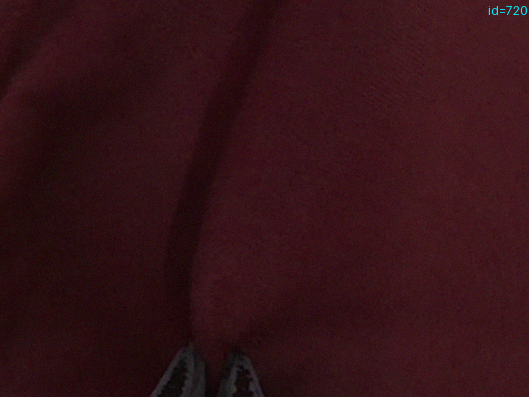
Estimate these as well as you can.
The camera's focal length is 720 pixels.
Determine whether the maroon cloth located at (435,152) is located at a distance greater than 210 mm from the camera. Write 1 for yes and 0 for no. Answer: 0
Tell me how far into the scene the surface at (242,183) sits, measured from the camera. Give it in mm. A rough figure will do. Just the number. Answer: 140
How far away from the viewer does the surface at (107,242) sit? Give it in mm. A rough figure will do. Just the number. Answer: 141
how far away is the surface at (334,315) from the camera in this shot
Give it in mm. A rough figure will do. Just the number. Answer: 143
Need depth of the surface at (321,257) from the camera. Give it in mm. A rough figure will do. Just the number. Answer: 141
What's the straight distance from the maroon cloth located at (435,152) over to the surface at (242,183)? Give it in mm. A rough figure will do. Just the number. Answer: 39
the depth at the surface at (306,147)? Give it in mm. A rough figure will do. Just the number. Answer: 142
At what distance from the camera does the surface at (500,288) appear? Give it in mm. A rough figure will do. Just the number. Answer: 147
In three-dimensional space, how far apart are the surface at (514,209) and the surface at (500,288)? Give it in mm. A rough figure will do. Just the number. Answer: 16
